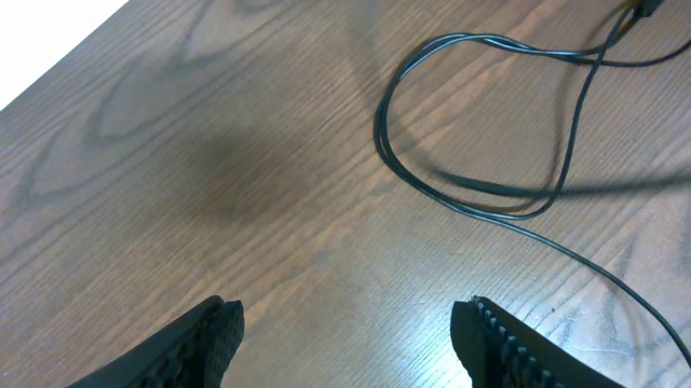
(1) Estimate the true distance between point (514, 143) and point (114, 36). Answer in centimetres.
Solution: That's roughly 42.2 centimetres.
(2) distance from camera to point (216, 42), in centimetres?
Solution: Roughly 36.0 centimetres from the viewpoint.
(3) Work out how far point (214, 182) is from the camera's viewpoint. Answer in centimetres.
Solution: Estimated at 33.1 centimetres.
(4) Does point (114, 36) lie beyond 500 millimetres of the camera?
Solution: No.
